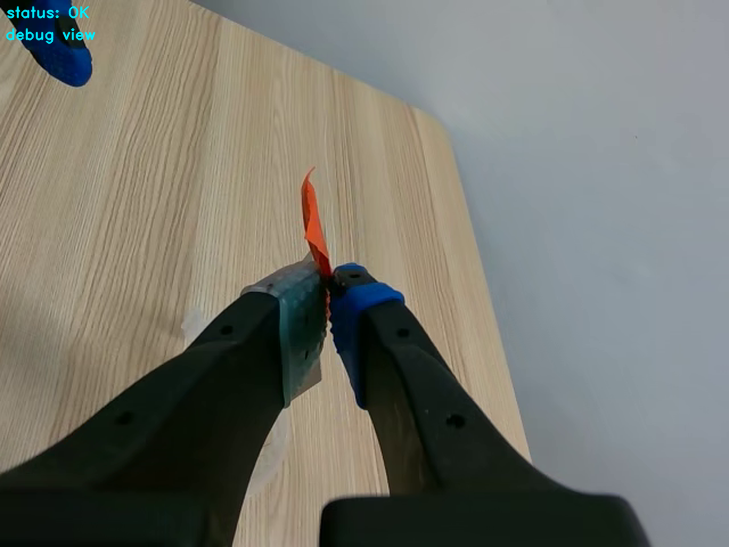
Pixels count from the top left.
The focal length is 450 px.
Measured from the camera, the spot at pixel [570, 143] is 0.699 meters away.
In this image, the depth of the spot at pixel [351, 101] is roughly 0.658 meters.
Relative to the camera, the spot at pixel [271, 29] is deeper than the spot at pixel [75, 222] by 0.428 meters.
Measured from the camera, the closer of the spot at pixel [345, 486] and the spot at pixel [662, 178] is the spot at pixel [345, 486].
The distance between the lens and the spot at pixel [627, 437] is 0.994 meters.
